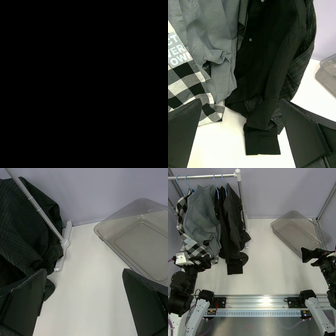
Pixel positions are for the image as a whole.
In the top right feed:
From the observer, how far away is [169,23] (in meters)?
0.247

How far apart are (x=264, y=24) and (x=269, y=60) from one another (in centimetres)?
11.2

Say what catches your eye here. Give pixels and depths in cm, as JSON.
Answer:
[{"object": "black shirts", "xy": [269, 52], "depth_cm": 33.7}]

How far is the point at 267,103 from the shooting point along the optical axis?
0.337 meters

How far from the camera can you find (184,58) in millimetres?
299

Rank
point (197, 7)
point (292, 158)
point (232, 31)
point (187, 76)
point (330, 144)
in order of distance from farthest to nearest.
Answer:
1. point (232, 31)
2. point (292, 158)
3. point (187, 76)
4. point (197, 7)
5. point (330, 144)

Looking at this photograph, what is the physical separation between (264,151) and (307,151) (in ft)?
1.208

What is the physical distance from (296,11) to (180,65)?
26.9cm

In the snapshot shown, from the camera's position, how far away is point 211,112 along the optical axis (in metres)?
0.387

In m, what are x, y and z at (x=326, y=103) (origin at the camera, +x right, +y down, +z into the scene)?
(0.340, 0.090, 0.641)

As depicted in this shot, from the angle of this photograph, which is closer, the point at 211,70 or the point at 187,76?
the point at 187,76

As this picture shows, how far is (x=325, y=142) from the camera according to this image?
0.238ft

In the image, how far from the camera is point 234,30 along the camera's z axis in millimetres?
543

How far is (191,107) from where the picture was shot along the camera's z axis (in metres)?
0.116

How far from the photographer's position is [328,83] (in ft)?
2.211

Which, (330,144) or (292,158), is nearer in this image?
(330,144)

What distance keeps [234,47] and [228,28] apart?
0.114m

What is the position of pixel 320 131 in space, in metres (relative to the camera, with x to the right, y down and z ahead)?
(0.037, 0.026, 0.077)
